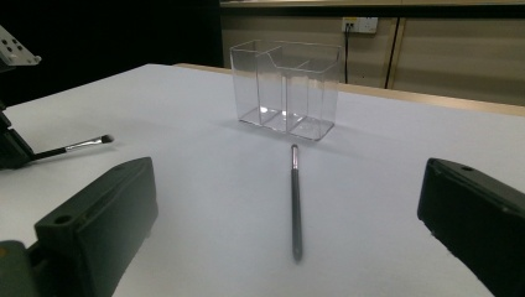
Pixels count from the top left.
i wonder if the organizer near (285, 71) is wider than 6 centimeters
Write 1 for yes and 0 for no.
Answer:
1
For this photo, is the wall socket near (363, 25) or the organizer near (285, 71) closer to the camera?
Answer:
organizer
